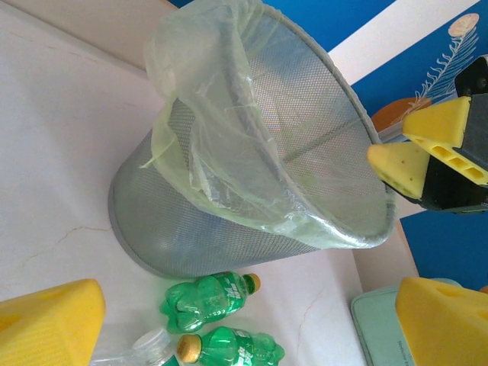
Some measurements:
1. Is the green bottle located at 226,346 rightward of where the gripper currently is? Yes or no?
No.
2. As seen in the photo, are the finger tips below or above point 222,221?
Below.
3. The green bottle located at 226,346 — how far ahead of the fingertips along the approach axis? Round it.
18 centimeters.
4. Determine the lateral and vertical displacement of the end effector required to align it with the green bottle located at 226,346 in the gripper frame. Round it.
3 centimeters to the left / 28 centimeters down.
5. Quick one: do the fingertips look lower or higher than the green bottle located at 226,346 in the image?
Higher.
